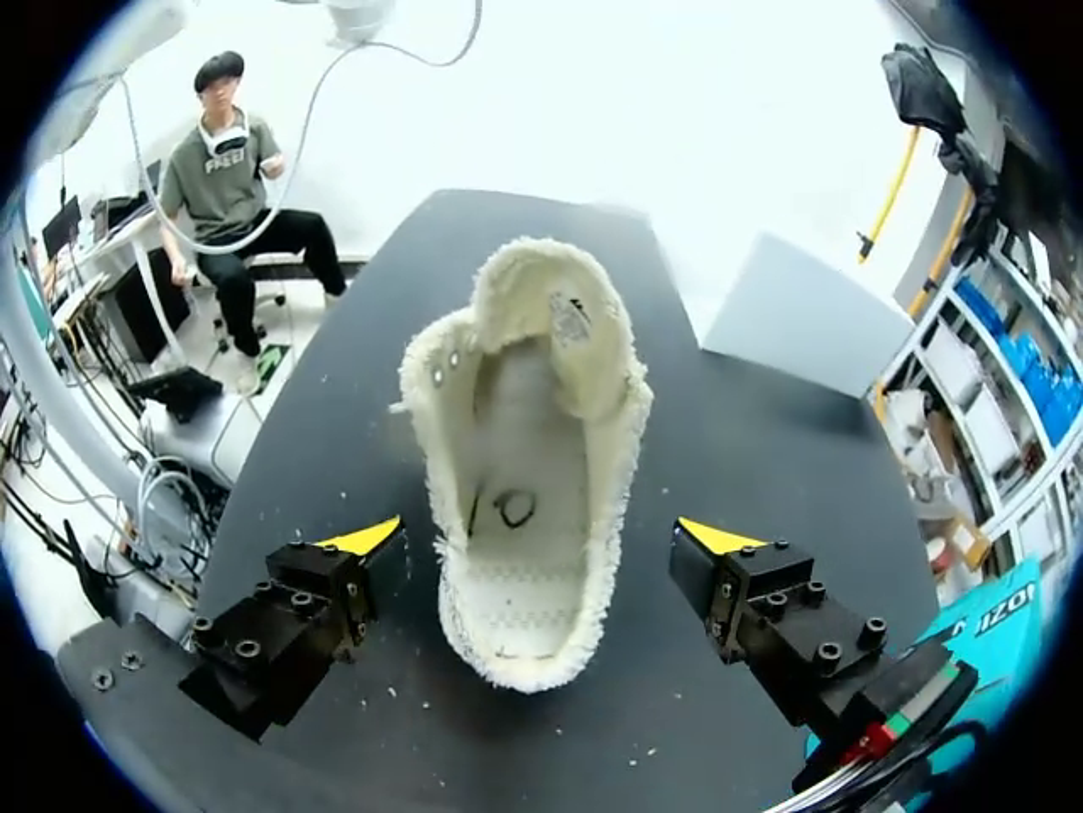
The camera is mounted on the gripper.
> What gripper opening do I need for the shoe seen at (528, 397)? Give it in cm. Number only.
8.2
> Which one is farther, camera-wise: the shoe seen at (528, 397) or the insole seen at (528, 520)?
shoe
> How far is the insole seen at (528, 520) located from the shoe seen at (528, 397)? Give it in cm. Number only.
9.3
